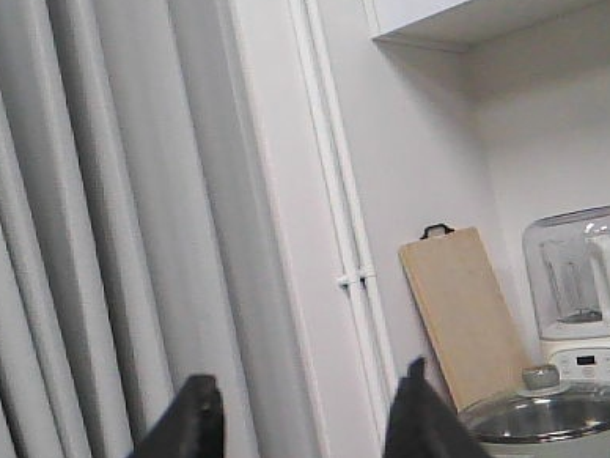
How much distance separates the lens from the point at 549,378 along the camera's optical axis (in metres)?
1.027

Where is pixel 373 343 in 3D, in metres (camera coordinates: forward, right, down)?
(1.173, 0.103, 0.173)

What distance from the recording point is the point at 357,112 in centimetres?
127.0

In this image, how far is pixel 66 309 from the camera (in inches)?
32.38

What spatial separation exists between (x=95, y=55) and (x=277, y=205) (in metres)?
0.331

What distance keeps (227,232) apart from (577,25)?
0.879 m

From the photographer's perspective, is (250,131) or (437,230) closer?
(250,131)

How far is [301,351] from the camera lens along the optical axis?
3.511 ft

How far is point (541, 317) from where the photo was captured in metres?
1.412

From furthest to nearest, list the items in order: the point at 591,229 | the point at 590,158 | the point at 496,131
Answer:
the point at 496,131 → the point at 590,158 → the point at 591,229

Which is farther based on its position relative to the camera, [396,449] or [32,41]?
[32,41]

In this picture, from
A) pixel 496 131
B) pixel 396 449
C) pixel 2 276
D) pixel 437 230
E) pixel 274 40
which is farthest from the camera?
pixel 496 131

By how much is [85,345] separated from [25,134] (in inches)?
9.09

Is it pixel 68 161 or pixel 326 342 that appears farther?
pixel 326 342

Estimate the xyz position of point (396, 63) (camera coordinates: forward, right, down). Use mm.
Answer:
(1399, 167, -300)

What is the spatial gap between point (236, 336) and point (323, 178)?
0.296 meters

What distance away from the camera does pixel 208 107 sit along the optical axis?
1.022 metres

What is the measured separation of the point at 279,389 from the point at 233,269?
16.9cm

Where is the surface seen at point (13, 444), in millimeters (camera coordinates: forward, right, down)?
(756, -280, 207)

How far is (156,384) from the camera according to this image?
87.7 cm

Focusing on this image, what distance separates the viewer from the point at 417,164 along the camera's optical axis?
4.550 ft

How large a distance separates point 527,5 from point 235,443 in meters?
0.914

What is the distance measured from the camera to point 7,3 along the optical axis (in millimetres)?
811
